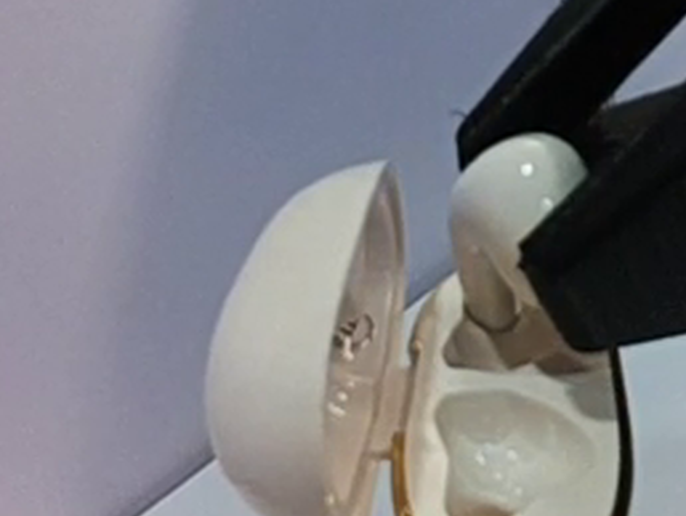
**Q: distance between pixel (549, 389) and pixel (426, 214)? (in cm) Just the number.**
72.7

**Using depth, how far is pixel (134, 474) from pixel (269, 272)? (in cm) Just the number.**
59.7

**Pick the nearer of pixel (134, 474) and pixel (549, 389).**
pixel (549, 389)

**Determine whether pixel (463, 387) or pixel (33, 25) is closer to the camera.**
pixel (463, 387)

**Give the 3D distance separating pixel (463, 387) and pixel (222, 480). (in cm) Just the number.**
59.5

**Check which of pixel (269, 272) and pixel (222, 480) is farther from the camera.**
pixel (222, 480)

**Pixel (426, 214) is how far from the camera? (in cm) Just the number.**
81.1

